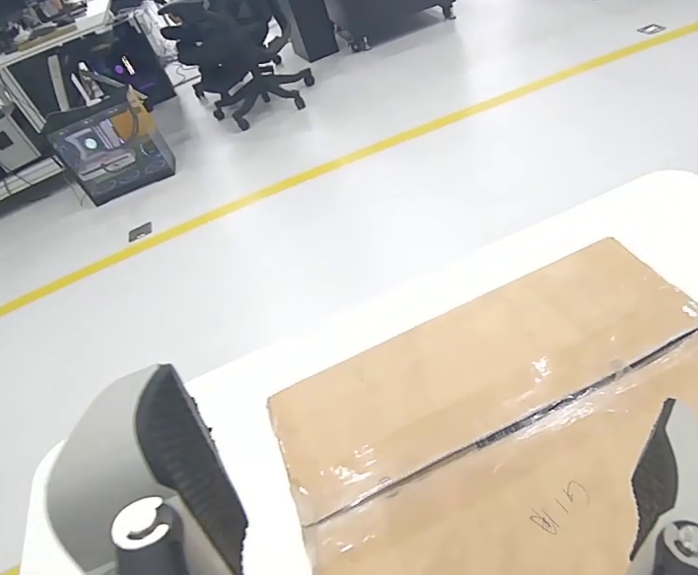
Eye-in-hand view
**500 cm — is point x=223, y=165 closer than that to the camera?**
Yes.

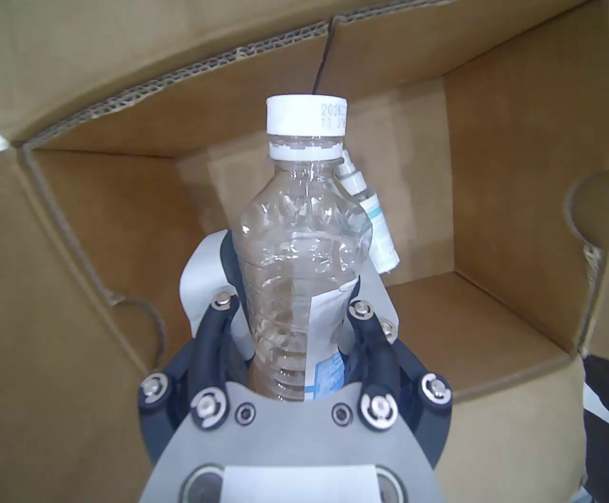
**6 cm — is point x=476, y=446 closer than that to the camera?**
No.

